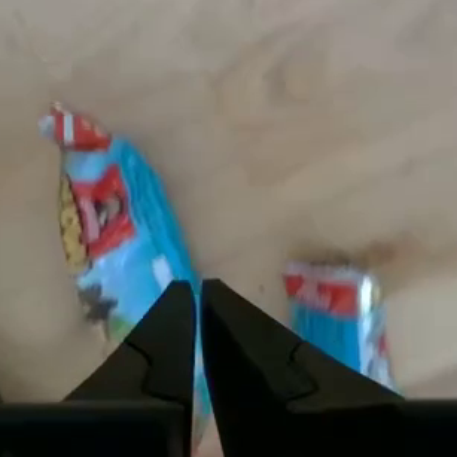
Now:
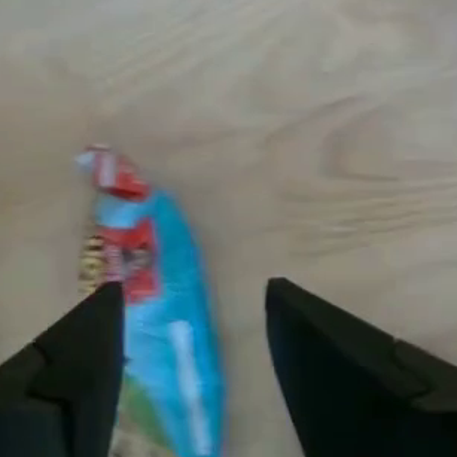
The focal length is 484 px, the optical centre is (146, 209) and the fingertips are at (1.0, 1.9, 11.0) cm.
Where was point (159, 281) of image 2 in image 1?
[133, 224]
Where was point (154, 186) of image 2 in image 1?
[115, 135]
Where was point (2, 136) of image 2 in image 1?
out of view
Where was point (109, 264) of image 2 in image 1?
[84, 215]
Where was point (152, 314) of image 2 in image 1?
[130, 257]
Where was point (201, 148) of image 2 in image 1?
[155, 92]
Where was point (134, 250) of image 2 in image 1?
[106, 199]
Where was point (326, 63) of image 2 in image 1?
out of view
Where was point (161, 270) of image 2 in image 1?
[134, 213]
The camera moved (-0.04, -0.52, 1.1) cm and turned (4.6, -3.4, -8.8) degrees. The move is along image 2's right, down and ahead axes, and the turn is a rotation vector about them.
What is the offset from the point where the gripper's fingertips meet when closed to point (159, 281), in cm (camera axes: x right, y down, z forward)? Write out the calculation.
Match in image 1: (133, 224)
Lens distortion: small
Corrected for the turn = (133, 224) rotated by (-4.6, 3.4, 8.8) degrees = (156, 263)
Disparity in y = 263 − 281 = -18 px
Pixels from centre = 263 − 209 = 54 px
Depth = (focal length × move down − pixels from centre × move ahead) ÷ disparity = (484 × (-0.52) − 54 × 1.1) ÷ (-18) = (-251.68 − 59.4) ÷ (-18) = -311.08 ÷ (-18) = 17.3 cm
Right of the camera = (x − centre x) × depth ÷ focal length = (159 − 146) × 17.3 ÷ 484 = 0.5 cm
Down from the camera = (y − centre y) × depth ÷ focal length = (281 − 209) × 17.3 ÷ 484 = 2.6 cm
From the fingertips = (right, down, depth) − fingertips = (0.5, 2.6, 17.3) − (1.0, 1.9, 11.0) = (-0.5, 0.7, 6.3) cm
If I closed now, would that point be between the fingertips? no
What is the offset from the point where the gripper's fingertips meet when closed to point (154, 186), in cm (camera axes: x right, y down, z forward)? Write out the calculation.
Match in image 1: (115, 135)
Lens distortion: small, but the parallax is too slight for a reliable depth
Depth ≈ 17.4 cm
Right of the camera = (x − centre x) × depth ÷ focal length = (154 − 146) × 17.4 ÷ 484 = 0.3 cm
Down from the camera = (y − centre y) × depth ÷ focal length = (186 − 209) × 17.4 ÷ 484 = -0.8 cm
From the fingertips = (right, down, depth) − fingertips = (0.3, -0.8, 17.4) − (1.0, 1.9, 11.0) = (-0.7, -2.7, 6.4) cm
If I closed now, would that point be between the fingertips? no
